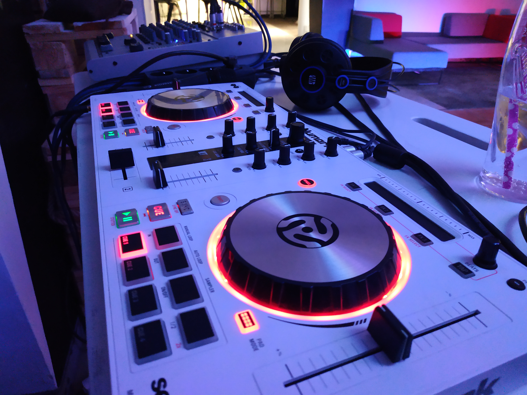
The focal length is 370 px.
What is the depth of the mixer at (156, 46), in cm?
80.8
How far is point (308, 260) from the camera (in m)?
0.223
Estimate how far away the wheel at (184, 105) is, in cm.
48.0
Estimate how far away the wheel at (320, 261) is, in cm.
22.9
